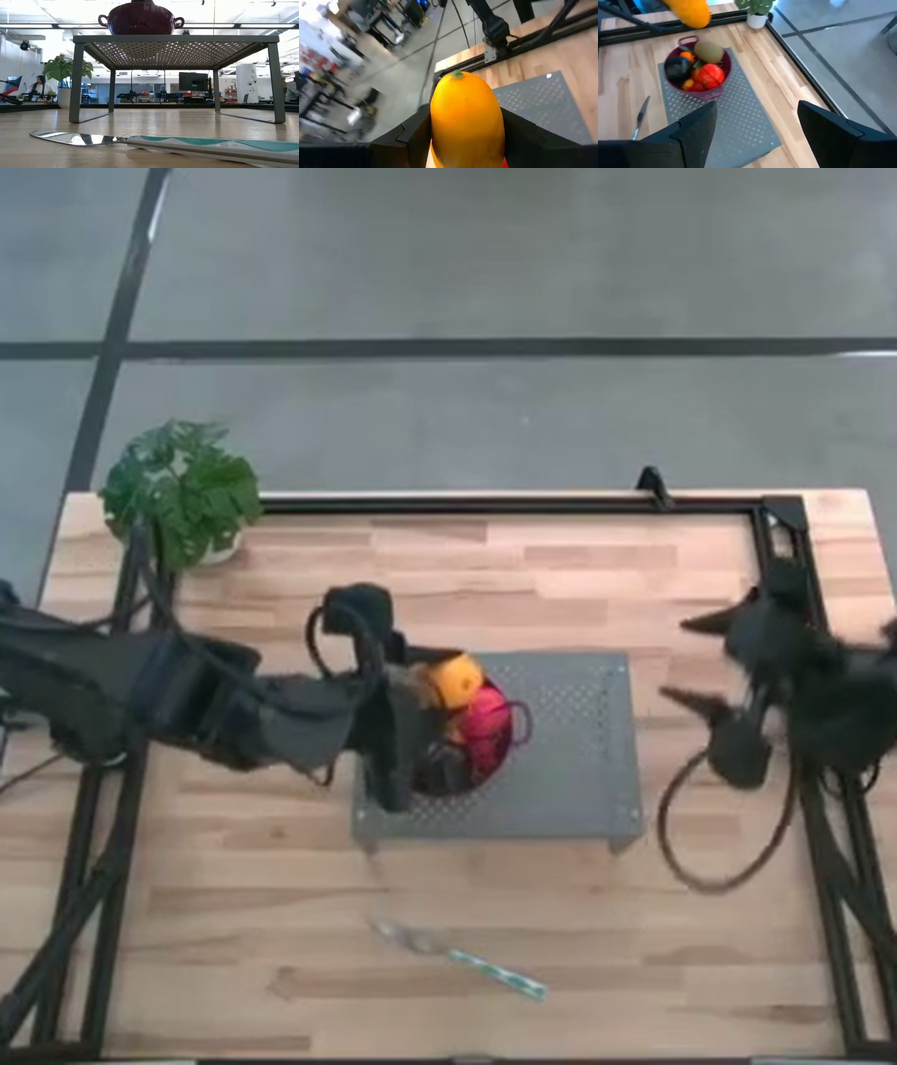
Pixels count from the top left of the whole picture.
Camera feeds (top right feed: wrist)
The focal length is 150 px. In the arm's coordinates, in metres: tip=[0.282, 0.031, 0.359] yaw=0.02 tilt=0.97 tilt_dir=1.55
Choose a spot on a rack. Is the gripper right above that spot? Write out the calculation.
Rack: at (733, 126)
Going straight down, the gripper lands at: (745, 160)
Error right in the image ≈ -0.028 m
Error up in the image ≈ 0.070 m
Image right, in the arm's axes = (cos(yaw), sin(yaw)) = (cos(0.02), sin(0.02)) = (1.000, 0.020)
Image up, in the arm's axes = (-sin(yaw), cos(yaw)) = (-0.020, 1.000)
Move = error right × image right + error up × image up = -0.028 × (1.000, 0.020) + 0.070 × (-0.020, 1.000) = (-0.029, 0.069) m
Target = tip + move = (0.282, 0.031) + (-0.029, 0.069) = (0.253, 0.100) m
Length of the move = √((-0.029)² + 0.069²) = 0.075 m
Lined up (within 0.02 m)? 0.075 ≥ 0.02, so no
